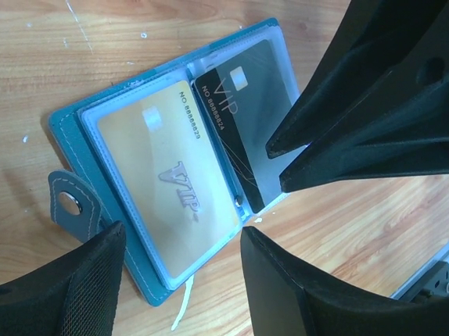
Q: If the gold card @ (154,134) shifted slightly right in the frame, would the horizontal distance between the gold card @ (154,134) and the black card @ (241,89) shrink?
[1] yes
[2] no
A: [1] yes
Q: Working up from the photo's lower edge, would the thin white scrap @ (191,280) be met later than the gold card @ (154,134)?
[1] yes
[2] no
A: [2] no
Q: In image pixel coordinates, with x growing rightward, does the black card @ (241,89) have a smaller x value than the gold card @ (154,134)?
[1] yes
[2] no
A: [2] no
